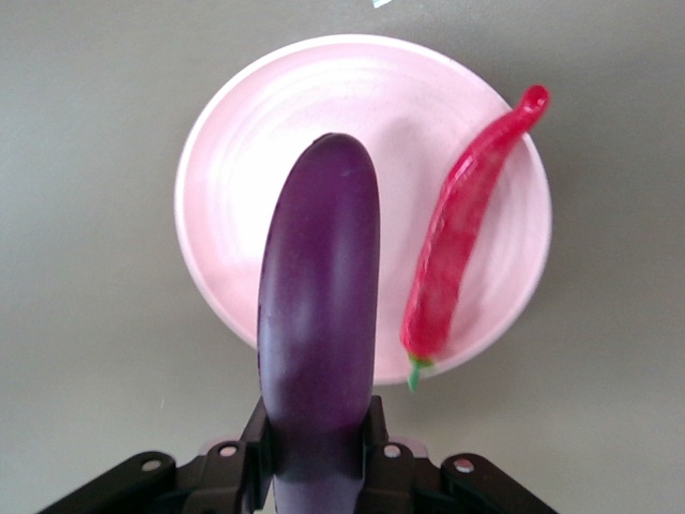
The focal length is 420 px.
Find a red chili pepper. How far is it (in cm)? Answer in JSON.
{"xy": [469, 182], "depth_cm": 20.1}
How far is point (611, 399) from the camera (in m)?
0.285
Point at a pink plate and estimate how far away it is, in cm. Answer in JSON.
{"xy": [410, 102], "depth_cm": 20.3}
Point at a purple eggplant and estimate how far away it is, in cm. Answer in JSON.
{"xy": [319, 268], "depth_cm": 11.6}
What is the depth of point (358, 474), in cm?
13.5
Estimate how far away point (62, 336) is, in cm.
32.4
